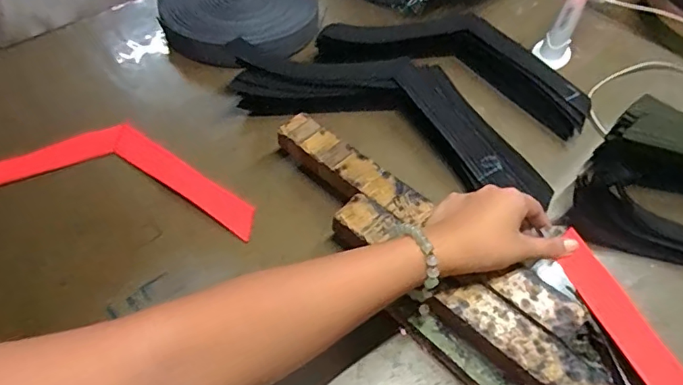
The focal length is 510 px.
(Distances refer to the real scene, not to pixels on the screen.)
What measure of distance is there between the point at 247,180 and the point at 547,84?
0.36 m

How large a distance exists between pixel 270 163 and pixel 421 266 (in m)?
0.24

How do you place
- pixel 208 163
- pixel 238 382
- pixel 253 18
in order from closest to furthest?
1. pixel 238 382
2. pixel 208 163
3. pixel 253 18

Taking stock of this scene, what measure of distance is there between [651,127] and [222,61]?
488 millimetres

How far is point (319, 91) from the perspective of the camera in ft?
1.94

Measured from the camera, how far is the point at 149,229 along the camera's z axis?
1.555ft

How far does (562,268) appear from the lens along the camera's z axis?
1.398 feet

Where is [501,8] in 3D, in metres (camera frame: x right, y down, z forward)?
(0.295, -0.339, 0.947)

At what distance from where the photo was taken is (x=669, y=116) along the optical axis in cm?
49.9

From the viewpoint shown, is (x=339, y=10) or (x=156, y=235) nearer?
(x=156, y=235)

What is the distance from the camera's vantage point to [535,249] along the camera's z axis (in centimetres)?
41.8

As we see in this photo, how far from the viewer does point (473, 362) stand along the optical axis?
1.305 feet

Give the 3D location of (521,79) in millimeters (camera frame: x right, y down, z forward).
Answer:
(212, -133, 604)

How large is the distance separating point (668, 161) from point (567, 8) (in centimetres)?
24.6

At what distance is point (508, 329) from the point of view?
393 mm

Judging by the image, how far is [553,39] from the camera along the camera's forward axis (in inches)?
26.18

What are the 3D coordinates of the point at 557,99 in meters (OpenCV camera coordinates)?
(0.246, -0.106, 0.583)

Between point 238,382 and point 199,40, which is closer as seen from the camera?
point 238,382

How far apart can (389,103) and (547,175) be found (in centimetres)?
19.0

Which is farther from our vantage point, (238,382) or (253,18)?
(253,18)

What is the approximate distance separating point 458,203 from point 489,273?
6.2cm

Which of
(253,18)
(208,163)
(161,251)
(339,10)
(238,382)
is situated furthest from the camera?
(339,10)

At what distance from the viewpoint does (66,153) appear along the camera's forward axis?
0.53m
